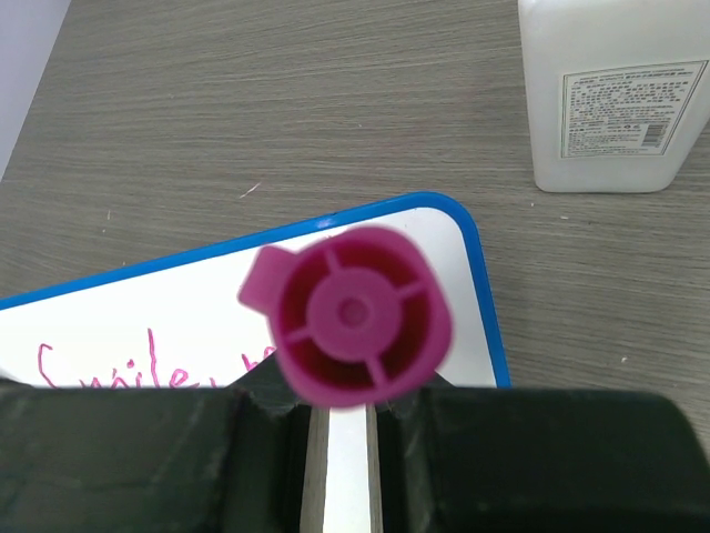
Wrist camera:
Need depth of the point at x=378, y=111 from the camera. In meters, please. about 0.347 m
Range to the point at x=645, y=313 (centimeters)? about 24.1 cm
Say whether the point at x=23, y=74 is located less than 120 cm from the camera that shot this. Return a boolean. true
